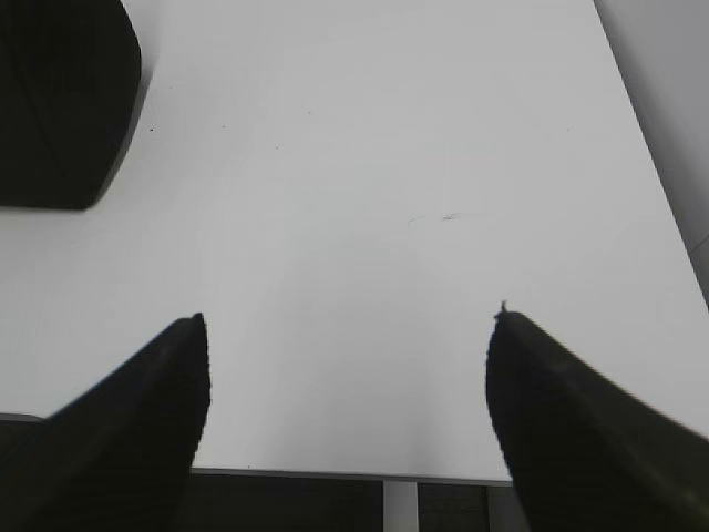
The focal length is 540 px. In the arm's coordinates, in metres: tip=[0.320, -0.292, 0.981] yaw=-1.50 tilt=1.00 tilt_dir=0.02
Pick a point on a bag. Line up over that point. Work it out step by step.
Bag: pixel (61, 100)
Going straight down, the gripper lands at: (318, 502)
Error right in the picture ≈ -0.157 m
Error up in the picture ≈ 0.207 m
Picture right, in the arm's axes = (cos(yaw), sin(yaw)) = (cos(-1.50), sin(-1.50)) = (0.071, -0.997)
Picture up, in the arm's axes = (-sin(yaw), cos(yaw)) = (0.997, 0.071)
Move = error right × picture right + error up × picture up = -0.157 × (0.071, -0.997) + 0.207 × (0.997, 0.071) = (0.195, 0.171) m
New position = tip + move = (0.320, -0.292) + (0.195, 0.171) = (0.515, -0.121) m
Length of the move = √(0.195² + 0.171²) = 0.259 m
Lined up already (within 0.02 m)? 0.259 ≥ 0.02, so no
